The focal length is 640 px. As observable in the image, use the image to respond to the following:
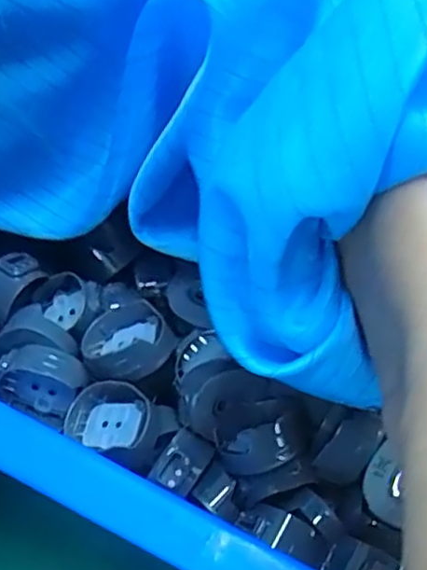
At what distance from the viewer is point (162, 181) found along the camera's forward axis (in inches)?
8.15

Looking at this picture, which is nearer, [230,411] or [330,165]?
[330,165]

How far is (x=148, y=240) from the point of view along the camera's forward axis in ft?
0.723

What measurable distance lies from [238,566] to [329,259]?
0.078 m

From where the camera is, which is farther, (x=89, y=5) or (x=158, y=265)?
(x=158, y=265)

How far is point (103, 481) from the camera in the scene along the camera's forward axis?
0.538ft

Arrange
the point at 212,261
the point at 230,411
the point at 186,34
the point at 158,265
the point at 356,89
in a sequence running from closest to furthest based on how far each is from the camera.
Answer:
the point at 356,89 → the point at 212,261 → the point at 186,34 → the point at 230,411 → the point at 158,265

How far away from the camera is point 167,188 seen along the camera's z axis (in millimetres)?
209

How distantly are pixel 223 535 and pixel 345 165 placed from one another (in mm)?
96

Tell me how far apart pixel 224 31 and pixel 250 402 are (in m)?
0.104

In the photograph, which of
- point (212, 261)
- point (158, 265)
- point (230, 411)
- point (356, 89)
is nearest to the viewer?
point (356, 89)

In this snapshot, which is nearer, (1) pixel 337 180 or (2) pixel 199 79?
(1) pixel 337 180

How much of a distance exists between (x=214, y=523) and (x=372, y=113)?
104 millimetres

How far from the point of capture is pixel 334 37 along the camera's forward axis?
0.121m

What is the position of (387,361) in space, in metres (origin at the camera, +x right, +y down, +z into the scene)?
(0.033, 0.014, 0.118)

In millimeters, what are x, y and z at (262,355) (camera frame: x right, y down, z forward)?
(10, 15, 133)

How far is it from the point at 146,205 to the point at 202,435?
0.075 metres

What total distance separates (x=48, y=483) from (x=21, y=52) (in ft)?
0.379

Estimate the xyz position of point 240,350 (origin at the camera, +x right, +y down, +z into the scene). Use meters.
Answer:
(0.006, 0.014, 0.134)

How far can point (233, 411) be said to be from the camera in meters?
0.203

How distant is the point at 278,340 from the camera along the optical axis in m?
0.130

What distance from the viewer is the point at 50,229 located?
227 mm

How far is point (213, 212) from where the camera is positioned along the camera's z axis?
0.128 meters
